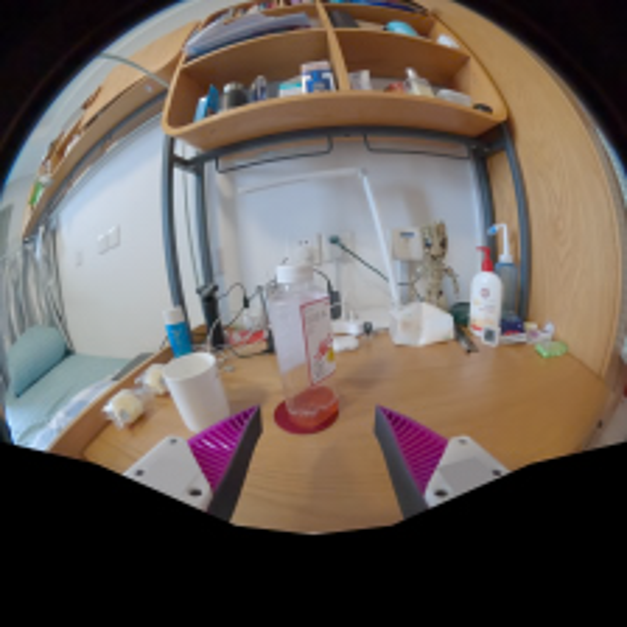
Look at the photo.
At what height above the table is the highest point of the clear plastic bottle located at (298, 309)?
~18.5 centimeters
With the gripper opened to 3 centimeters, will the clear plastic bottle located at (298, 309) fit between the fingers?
nope
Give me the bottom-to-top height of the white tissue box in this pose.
~6.8 centimeters
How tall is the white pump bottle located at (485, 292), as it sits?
~13.2 centimeters
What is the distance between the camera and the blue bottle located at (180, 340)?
~44.7 centimeters
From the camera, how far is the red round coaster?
~30.8 centimeters
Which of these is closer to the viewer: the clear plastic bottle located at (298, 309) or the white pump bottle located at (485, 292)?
the clear plastic bottle
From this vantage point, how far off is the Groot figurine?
~51.8 centimeters
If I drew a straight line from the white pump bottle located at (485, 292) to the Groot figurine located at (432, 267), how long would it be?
~14.3 centimeters
